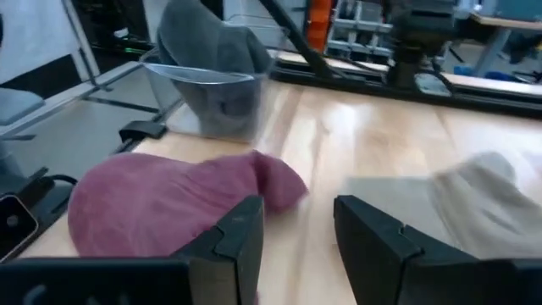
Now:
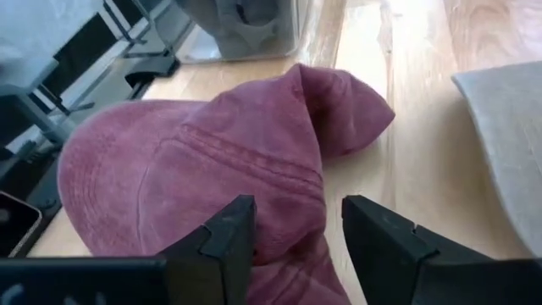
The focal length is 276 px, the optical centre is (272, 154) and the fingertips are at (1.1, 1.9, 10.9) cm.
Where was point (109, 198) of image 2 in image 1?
[114, 215]
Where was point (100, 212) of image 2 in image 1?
[103, 224]
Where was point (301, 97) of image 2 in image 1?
[254, 169]
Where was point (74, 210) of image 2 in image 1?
[79, 222]
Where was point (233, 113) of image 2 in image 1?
[212, 172]
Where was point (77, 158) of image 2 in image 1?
[92, 186]
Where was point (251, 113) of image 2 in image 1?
[223, 173]
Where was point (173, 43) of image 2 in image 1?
[164, 113]
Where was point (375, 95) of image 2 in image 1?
[298, 177]
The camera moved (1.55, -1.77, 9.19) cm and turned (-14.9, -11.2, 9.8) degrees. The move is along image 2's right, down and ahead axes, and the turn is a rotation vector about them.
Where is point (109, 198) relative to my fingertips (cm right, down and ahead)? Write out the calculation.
Same point in image 1: (114, 215)
Lens distortion: small
Without the rotation = (114, 215) rotated by (14.9, 11.2, -9.8) degrees = (188, 159)
Parallax in x = 188 − 109 = 79 px
Pixels from centre = 188 − 272 = -84 px
Depth = (focal length × move right − pixels from centre × move ahead) ÷ parallax = (276 × 1.55 − (-84) × 9.19) ÷ 79 = (427.8 − (-771.96)) ÷ 79 = 1199.76 ÷ 79 = 15.2 cm
Right of the camera = (x − centre x) × depth ÷ focal length = (109 − 272) × 15.2 ÷ 276 = -9.0 cm
Down from the camera = (y − centre y) × depth ÷ focal length = (198 − 154) × 15.2 ÷ 276 = 2.4 cm
From the fingertips = (right, down, depth) − fingertips = (-9.0, 2.4, 15.2) − (1.1, 1.9, 10.9) = (-10.1, 0.5, 4.3) cm
Between the fingers? no
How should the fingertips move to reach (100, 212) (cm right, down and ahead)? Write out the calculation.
Same point in image 1: (103, 224)
Lens distortion: small
Without the rotation = (103, 224) rotated by (14.9, 11.2, -9.8) degrees = (181, 168)
Parallax in x = 181 − 100 = 81 px
Pixels from centre = 181 − 272 = -91 px
Depth = (focal length × move right − pixels from centre × move ahead) ÷ parallax = (276 × 1.55 − (-91) × 9.19) ÷ 81 = (427.8 − (-836.29)) ÷ 81 = 1264.09 ÷ 81 = 15.6 cm
Right of the camera ≈ -9.9 cm
Down from the camera ≈ 3.3 cm
From the fingertips = (right, down, depth) − fingertips = (-9.9, 3.3, 15.6) − (1.1, 1.9, 10.9) = (-11.0, 1.4, 4.7) cm
Between the fingers? no
